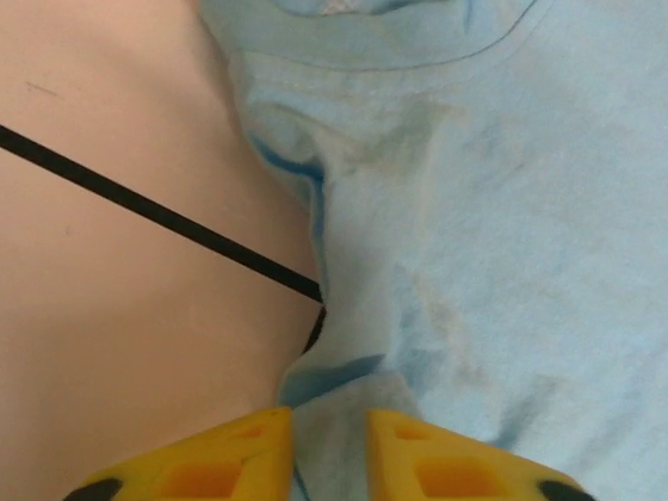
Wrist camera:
the spot at x=447, y=366 vs the spot at x=342, y=277 nearer camera - The spot at x=342, y=277.
the spot at x=364, y=6 compared to the spot at x=141, y=350, nearer - The spot at x=141, y=350.
depth reading for the spot at x=260, y=302 - 10.6 cm.
depth reading for the spot at x=234, y=49 - 10.0 cm.
distance camera to the spot at x=200, y=370 - 10.0 cm.
spatial distance the spot at x=141, y=350 to the spot at x=342, y=277 - 4.5 cm.
measured distance the spot at x=364, y=6 to the spot at x=447, y=366 - 9.5 cm.
